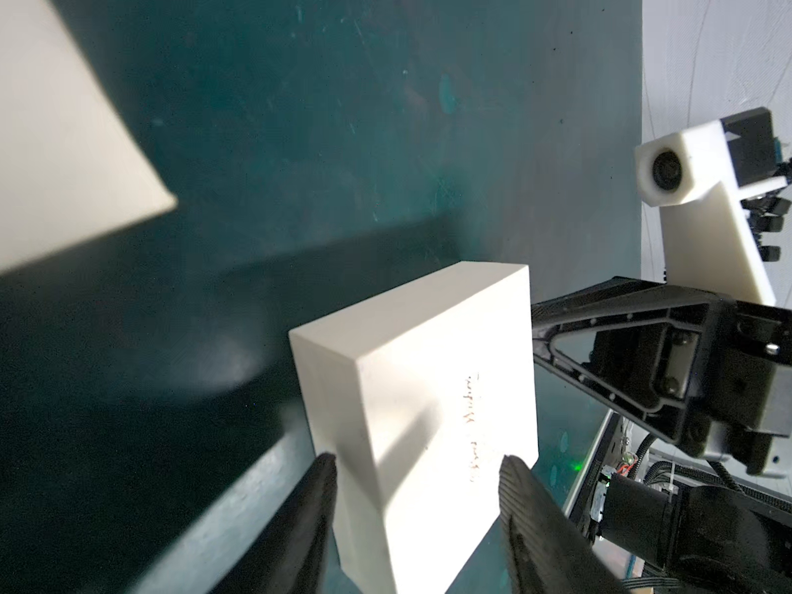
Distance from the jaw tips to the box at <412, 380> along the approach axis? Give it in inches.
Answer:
0.4
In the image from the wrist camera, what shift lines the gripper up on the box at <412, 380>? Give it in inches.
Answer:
0.1 left, 0.9 up
